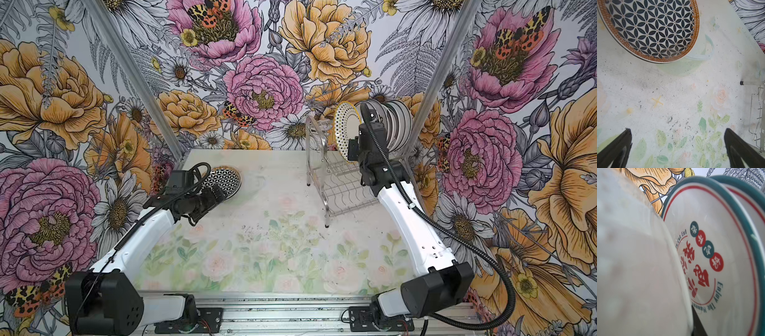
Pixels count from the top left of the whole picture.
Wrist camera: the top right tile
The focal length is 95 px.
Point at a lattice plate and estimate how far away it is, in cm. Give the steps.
Location: (649, 29)
Opposite edges: (609, 31), (698, 31)
Size in pixels = 698 - 609 = 89 px
Physical size ≈ 18.3 cm
Depth = focal length * physical size / size in pixels = 95 * 18.3 / 89 = 19.5 cm
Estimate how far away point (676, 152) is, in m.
0.26
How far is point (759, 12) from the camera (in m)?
0.37
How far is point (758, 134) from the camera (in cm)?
49.0
